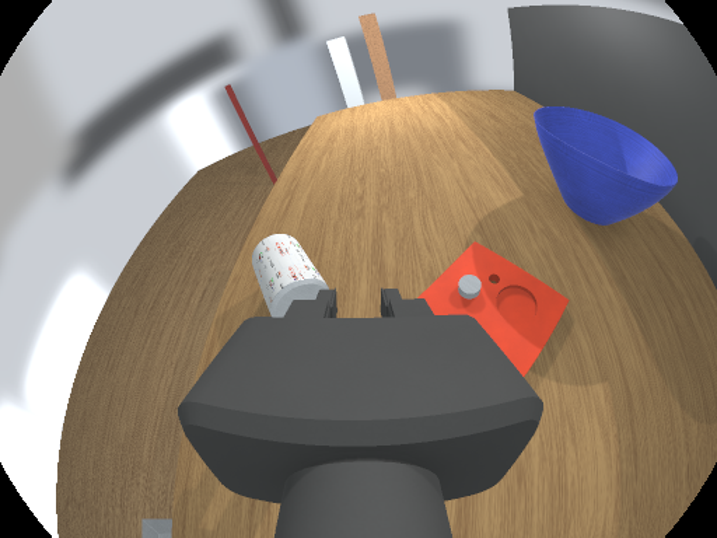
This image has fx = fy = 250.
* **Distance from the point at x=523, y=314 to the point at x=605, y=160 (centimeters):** 38.5
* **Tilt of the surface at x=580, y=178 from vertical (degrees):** 26
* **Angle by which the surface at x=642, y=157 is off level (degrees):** 66
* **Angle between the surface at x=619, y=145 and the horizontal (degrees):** 65
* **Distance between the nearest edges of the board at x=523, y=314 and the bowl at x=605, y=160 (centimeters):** 14.6
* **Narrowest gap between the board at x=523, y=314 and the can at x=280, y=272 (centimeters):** 9.0
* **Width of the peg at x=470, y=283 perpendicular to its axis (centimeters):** 2.5
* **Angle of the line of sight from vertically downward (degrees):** 42
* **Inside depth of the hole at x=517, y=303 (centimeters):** 0.6
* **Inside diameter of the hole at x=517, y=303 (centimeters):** 5.0
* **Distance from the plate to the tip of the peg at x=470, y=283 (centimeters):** 1.0
